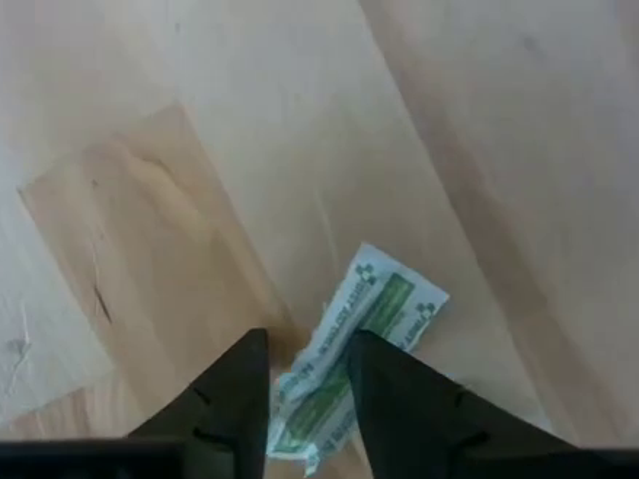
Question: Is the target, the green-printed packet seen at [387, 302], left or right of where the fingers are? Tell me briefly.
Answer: To grasp the green-printed packet seen at [387, 302], the jaws have to slide right.

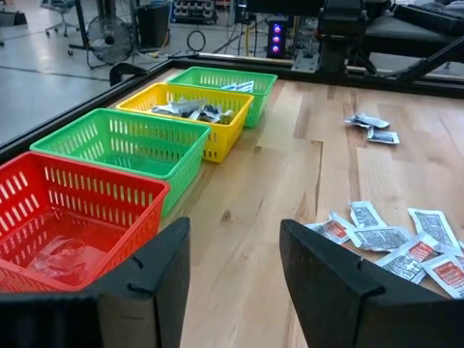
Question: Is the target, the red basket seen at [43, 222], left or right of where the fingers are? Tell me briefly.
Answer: To grasp the red basket seen at [43, 222], the jaws have to slide left.

